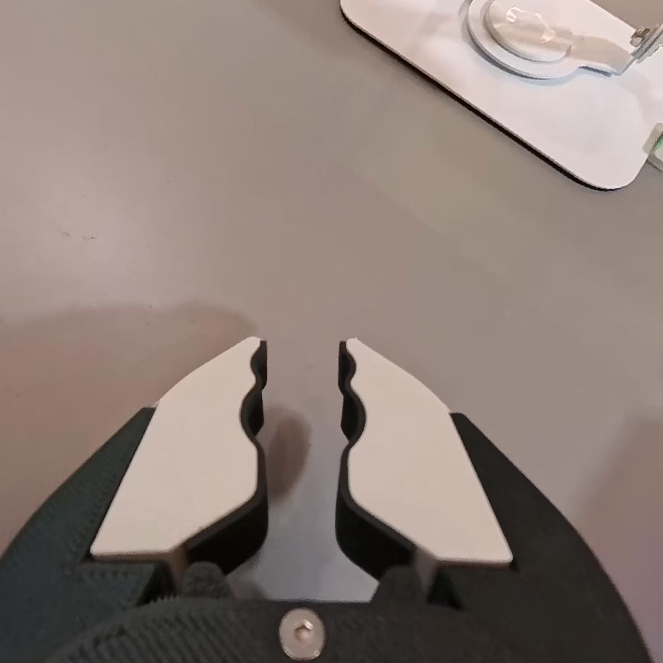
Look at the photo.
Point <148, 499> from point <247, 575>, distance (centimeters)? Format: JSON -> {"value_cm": 9.5}
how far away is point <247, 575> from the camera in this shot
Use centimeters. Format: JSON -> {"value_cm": 13.8}
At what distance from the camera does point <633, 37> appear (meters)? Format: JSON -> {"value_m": 0.292}
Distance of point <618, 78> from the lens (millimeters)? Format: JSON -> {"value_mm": 305}
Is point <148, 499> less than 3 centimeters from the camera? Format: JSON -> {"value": false}
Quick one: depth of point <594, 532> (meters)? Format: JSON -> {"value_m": 0.174}
